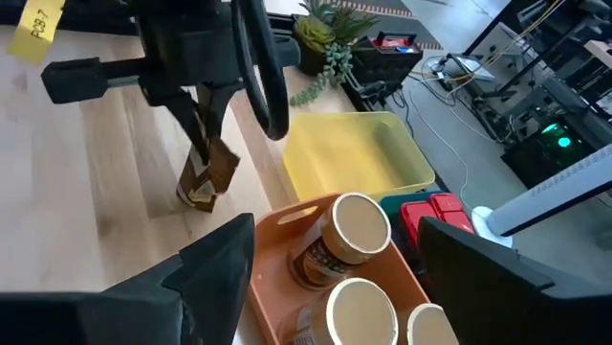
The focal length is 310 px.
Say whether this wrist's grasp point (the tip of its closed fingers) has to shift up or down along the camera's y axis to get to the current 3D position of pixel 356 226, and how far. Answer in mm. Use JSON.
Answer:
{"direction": "down", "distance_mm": 27}

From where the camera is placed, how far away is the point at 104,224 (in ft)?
0.97

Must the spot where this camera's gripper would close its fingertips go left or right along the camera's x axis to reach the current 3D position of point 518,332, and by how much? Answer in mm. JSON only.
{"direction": "right", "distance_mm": 33}

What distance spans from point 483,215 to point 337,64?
1.80 metres

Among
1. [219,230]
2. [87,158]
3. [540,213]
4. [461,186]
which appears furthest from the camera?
[461,186]

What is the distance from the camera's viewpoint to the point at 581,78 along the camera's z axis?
7.773 ft

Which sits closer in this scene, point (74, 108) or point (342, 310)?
point (342, 310)

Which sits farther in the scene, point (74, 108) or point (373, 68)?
point (373, 68)

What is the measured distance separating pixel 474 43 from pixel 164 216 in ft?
11.98

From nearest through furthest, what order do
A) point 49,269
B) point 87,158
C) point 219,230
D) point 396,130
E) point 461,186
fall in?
1. point 219,230
2. point 49,269
3. point 87,158
4. point 396,130
5. point 461,186

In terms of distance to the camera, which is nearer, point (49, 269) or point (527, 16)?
point (49, 269)

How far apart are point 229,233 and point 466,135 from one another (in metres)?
2.75

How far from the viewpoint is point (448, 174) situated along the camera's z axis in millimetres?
2099

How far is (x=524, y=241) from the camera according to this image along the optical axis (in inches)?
77.01

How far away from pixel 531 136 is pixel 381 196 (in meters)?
2.61

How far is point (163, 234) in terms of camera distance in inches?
12.27

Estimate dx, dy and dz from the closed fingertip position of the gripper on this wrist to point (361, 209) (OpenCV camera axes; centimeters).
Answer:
(3.7, 1.4, 17.3)

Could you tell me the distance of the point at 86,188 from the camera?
1.005 feet

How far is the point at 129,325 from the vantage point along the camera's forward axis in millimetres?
45

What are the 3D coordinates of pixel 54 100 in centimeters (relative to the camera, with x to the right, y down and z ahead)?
(-16.0, -4.6, 19.2)

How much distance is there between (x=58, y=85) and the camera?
0.620ft

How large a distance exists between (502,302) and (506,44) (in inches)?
160.05

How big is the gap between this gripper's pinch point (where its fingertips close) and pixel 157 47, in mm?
184

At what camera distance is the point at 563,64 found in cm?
245.8

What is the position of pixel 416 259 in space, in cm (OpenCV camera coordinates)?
(11.5, 9.2, 33.5)

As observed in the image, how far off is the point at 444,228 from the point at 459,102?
10.144ft

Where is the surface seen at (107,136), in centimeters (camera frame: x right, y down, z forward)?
(-22.8, -4.2, 34.7)
